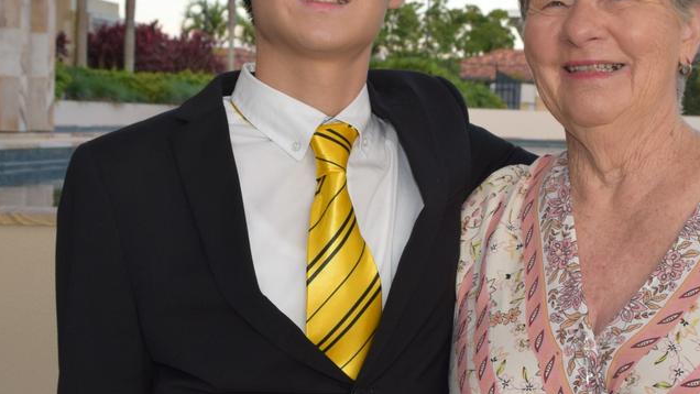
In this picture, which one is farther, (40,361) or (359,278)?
(40,361)

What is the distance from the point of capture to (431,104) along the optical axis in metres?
2.08

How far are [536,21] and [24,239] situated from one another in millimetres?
2119

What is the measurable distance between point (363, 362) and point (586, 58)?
2.11 ft

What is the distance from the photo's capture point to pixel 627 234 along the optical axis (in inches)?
70.3

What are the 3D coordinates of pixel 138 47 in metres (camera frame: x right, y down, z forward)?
(-6.80, -4.83, 34.99)

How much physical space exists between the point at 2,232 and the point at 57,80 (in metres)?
22.9

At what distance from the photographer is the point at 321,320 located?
66.4 inches

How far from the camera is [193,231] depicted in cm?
169

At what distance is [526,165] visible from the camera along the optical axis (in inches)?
80.7

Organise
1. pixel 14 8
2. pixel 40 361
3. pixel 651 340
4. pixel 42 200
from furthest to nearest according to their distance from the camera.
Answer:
1. pixel 14 8
2. pixel 42 200
3. pixel 40 361
4. pixel 651 340

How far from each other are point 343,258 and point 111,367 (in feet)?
1.29

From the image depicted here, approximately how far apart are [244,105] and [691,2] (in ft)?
2.64

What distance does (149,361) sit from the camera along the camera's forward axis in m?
1.71

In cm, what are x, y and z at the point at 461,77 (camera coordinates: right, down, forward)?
(442, -472, 4144)

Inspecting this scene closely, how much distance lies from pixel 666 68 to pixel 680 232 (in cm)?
30

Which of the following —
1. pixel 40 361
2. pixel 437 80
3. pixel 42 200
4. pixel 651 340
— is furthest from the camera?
pixel 42 200

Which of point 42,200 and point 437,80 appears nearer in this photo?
point 437,80

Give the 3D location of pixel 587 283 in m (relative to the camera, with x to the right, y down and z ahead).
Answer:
(0.40, 0.15, 1.75)

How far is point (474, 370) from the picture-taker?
174cm

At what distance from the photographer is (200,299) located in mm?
1648

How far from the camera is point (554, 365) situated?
1667mm
